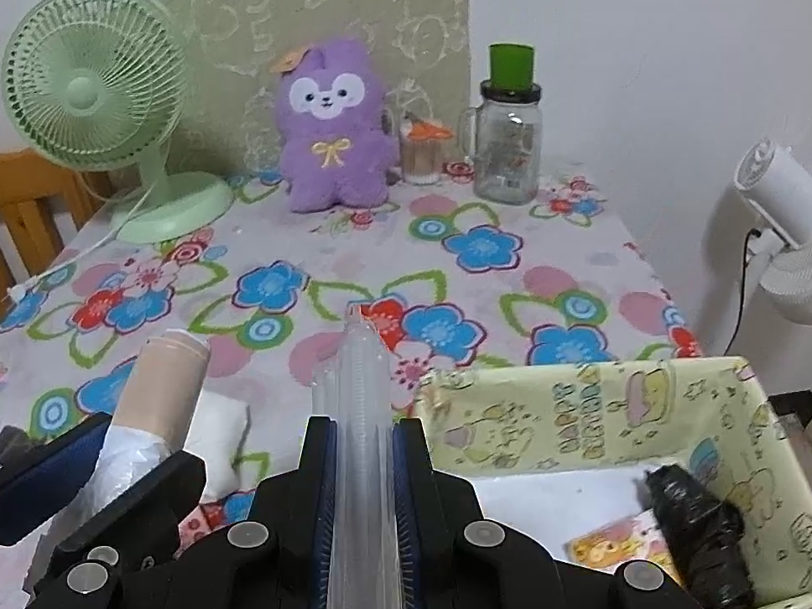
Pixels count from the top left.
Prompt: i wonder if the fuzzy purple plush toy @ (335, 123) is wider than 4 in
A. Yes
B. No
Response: A

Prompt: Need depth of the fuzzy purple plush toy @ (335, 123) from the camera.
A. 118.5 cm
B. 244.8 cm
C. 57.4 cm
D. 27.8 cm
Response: C

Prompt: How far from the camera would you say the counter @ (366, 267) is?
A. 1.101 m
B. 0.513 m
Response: B

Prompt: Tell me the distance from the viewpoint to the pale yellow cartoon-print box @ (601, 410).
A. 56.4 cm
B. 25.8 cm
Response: B

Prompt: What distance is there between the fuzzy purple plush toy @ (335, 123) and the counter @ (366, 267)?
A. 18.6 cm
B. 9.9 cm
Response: A

